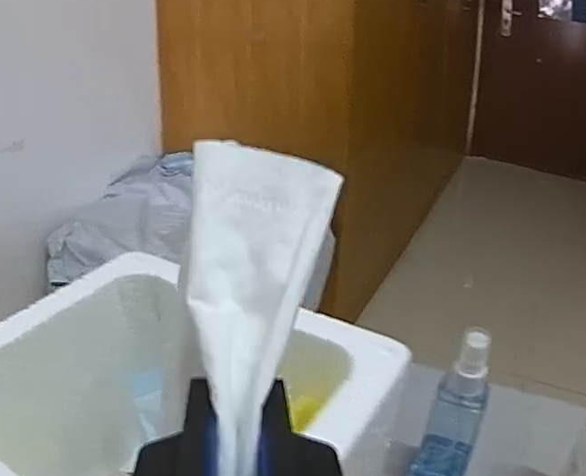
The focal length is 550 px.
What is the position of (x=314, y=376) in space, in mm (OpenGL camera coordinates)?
(11, -67, -262)

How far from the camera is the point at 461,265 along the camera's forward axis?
2250mm

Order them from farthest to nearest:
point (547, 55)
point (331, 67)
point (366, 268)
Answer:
point (547, 55), point (366, 268), point (331, 67)

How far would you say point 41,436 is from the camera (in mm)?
264

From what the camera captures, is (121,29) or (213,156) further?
(121,29)

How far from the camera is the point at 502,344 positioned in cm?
175.4

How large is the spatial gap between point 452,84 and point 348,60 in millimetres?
1579

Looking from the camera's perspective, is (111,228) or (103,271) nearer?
(103,271)

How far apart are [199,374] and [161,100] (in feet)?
5.110

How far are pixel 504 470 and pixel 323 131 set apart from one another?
110.6 cm

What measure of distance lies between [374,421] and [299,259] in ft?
0.401

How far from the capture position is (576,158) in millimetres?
3348

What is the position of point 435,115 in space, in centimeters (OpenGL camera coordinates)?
(64.2, 54.5, -236.7)

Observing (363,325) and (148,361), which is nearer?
(148,361)

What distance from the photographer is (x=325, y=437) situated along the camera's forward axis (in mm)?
197

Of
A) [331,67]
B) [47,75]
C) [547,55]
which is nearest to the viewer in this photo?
[47,75]

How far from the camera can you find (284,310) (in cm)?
11.7

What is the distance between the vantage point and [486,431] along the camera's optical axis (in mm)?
410

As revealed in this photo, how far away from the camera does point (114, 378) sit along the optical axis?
30.8cm

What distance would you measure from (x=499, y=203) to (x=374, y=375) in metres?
2.915

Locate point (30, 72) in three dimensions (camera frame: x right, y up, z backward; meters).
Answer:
(-0.587, 0.385, -1.108)

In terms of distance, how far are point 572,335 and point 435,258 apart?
697 mm

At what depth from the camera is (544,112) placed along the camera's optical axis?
333.9 cm
